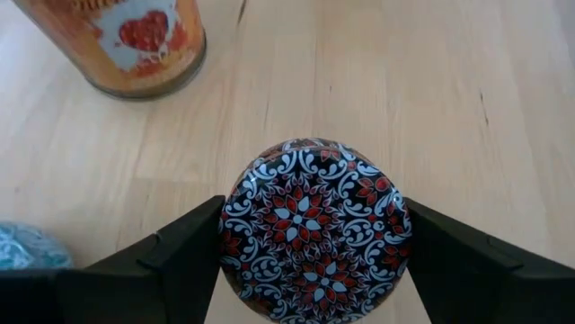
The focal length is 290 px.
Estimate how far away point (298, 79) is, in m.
0.182
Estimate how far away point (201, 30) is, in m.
0.170
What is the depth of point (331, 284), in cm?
8.7
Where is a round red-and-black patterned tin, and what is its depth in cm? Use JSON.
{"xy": [315, 229], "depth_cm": 8.4}
